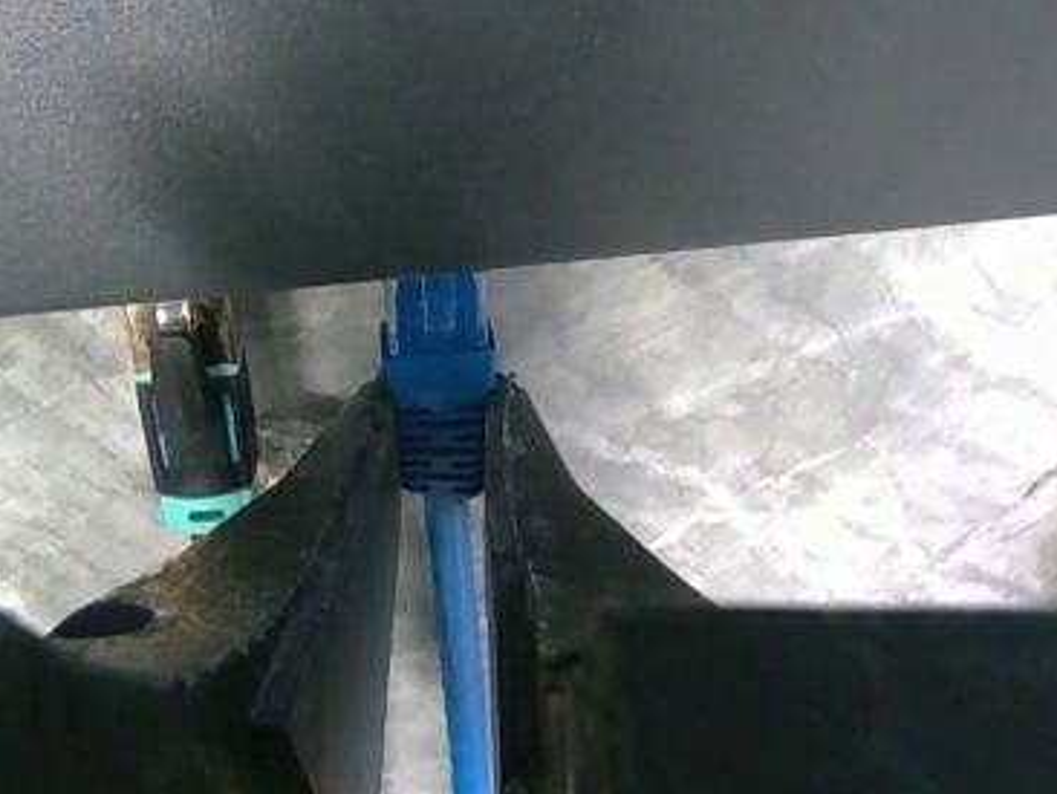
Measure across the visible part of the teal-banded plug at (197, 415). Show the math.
True size ≈ 1.3 cm
Endpoints: (141, 425), (252, 406)
Size in pixels = √((252 - 141)² + (425 - 406)²) = 113 px
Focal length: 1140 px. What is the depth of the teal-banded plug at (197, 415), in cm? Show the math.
Depth = focal length · true size / size in pixels = 1140 · 1.3 / 113 = 13.1 cm
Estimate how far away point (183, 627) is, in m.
0.070
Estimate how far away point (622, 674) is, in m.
0.034
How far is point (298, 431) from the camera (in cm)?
15.0
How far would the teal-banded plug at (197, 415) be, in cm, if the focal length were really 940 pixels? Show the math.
Depth = focal length · true size / size in pixels = 940 · 1.3 / 113 = 10.8 cm
